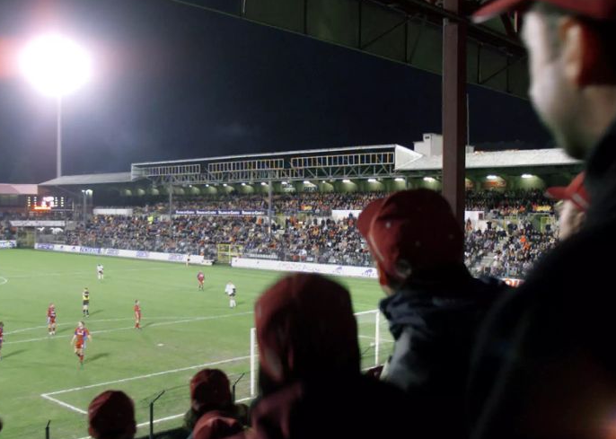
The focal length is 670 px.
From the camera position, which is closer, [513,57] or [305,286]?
[305,286]

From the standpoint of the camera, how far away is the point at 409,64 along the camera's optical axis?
35.9 ft

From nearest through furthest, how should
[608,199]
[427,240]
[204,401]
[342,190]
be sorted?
1. [608,199]
2. [427,240]
3. [204,401]
4. [342,190]

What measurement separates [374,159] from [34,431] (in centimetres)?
4430

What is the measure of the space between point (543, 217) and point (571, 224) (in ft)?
158

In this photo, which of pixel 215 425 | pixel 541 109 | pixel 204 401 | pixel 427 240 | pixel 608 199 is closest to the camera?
pixel 608 199

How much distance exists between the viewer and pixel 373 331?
26.7 m

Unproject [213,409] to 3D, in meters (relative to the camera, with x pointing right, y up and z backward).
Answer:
(-0.57, -1.15, -4.02)

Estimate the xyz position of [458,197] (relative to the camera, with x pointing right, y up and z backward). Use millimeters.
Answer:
(1810, 259, -7955)

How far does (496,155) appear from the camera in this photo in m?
47.6

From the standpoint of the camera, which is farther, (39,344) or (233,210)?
(233,210)

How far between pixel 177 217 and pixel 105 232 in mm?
9083

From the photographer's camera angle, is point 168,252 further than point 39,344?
Yes

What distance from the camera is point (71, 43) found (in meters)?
72.6

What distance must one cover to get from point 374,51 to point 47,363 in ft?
57.1

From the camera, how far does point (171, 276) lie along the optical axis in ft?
161

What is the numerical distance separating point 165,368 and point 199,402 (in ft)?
61.2

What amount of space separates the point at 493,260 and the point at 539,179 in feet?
33.2

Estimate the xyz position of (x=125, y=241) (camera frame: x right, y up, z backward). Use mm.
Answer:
(-19742, -2456, -72820)

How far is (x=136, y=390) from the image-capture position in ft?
63.1

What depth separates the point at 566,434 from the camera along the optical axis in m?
0.71

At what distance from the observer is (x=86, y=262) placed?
61.0 metres

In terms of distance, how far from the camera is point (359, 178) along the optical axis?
187ft
